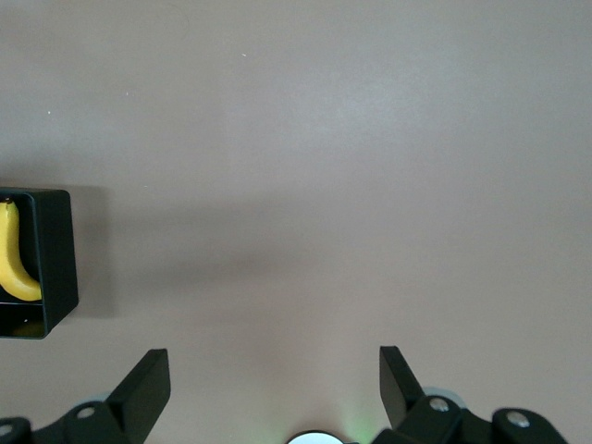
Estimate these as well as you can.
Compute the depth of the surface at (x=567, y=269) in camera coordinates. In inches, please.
around 25.4 in
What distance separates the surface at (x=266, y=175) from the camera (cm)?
around 62.3 cm
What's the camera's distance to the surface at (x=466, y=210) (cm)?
around 62.8 cm
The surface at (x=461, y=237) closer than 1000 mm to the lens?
yes
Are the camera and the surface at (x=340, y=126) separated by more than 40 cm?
yes
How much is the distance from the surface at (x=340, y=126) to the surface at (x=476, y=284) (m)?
around 0.380 m
